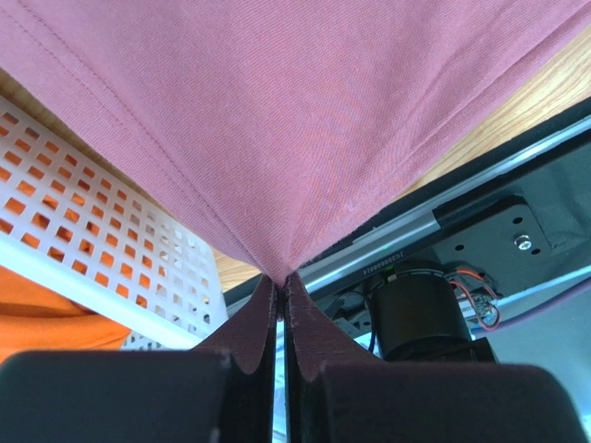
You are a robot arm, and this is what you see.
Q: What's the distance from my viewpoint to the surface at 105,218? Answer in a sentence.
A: The z-distance from the camera to the surface at 105,218 is 7.7in.
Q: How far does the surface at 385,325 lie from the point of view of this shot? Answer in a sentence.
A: The camera is separated from the surface at 385,325 by 10.8in.
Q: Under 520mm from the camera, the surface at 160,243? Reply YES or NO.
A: YES.
